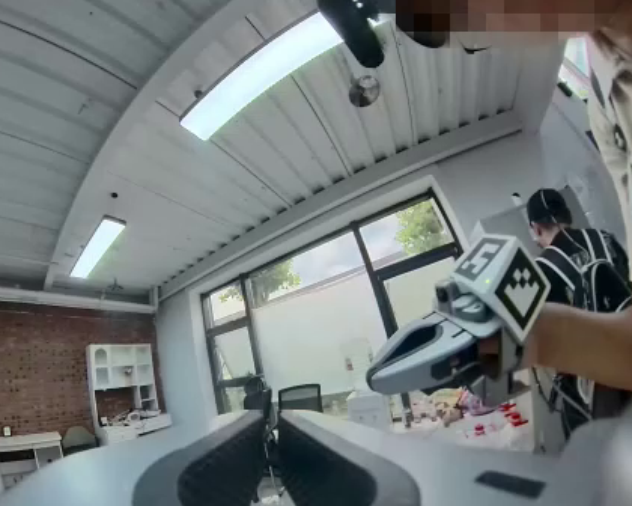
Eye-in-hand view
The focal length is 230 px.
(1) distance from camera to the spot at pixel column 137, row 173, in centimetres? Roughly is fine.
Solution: 146 cm.
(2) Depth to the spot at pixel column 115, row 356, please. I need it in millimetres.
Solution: 2179 mm.
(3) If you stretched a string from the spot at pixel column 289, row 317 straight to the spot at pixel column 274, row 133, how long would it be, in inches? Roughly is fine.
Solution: 79 in.
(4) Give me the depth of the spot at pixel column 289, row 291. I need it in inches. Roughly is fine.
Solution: 112 in.
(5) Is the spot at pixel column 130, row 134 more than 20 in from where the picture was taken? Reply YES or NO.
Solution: YES.
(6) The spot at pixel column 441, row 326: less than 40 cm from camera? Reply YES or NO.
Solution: YES.
